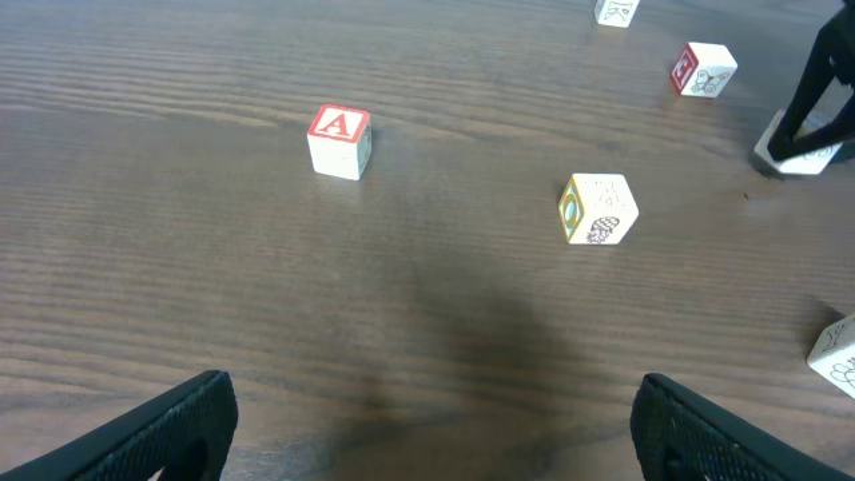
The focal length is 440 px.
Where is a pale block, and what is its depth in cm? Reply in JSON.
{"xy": [597, 209], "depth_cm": 23.0}
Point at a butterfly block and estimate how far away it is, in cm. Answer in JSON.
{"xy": [702, 72], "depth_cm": 33.0}
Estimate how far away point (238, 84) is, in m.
0.32
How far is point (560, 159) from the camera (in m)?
0.29
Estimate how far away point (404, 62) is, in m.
0.35
